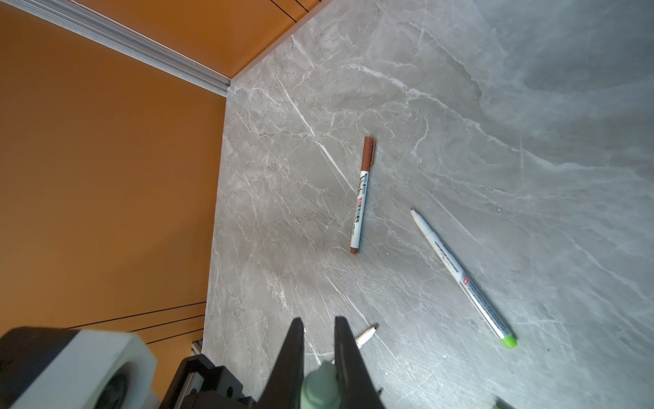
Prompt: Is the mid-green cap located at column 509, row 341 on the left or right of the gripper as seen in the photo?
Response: right

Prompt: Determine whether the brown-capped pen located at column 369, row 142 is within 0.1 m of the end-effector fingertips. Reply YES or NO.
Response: NO

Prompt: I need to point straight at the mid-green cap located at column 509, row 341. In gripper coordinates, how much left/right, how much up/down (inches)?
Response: 5.9 in to the right, then 3.4 in down

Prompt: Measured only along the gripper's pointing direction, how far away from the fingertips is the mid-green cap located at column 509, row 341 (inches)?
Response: 2.1 in

